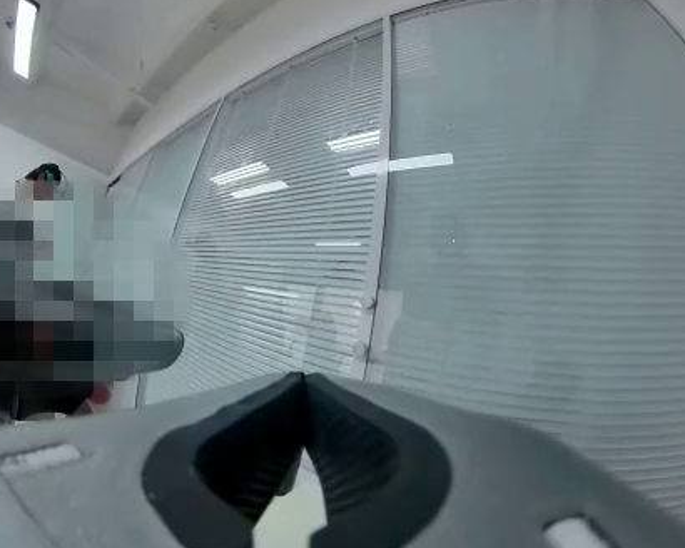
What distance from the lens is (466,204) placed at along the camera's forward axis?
22.81 inches

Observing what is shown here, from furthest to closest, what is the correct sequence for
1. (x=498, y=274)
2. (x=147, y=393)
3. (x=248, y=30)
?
(x=248, y=30), (x=147, y=393), (x=498, y=274)

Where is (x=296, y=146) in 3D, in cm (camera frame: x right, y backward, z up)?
(-16.8, -89.9, 50.1)

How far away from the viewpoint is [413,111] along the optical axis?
696 mm

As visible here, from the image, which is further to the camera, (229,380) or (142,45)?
(142,45)

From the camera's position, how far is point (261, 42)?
1.319 metres

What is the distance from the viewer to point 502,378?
0.471 meters

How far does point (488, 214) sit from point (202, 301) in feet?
3.345

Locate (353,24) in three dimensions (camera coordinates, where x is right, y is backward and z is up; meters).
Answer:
(0.110, -0.916, 1.213)

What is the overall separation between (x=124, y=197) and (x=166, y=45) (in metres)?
1.831

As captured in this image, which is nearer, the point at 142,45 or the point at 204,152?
the point at 204,152

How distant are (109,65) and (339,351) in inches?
161.45

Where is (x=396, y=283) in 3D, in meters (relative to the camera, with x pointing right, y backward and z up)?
(0.131, -0.613, -0.023)

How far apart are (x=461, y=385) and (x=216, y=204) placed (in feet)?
3.786

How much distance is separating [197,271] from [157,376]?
57.4 cm

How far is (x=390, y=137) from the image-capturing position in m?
0.711

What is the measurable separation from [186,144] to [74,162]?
10.720ft

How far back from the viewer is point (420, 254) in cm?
60.4

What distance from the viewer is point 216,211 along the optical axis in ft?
3.422

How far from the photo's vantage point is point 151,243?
133.9 centimetres

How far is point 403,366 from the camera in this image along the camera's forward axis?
0.562 m

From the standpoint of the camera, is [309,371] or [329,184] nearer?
[309,371]

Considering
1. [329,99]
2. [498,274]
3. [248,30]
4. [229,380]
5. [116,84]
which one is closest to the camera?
[498,274]
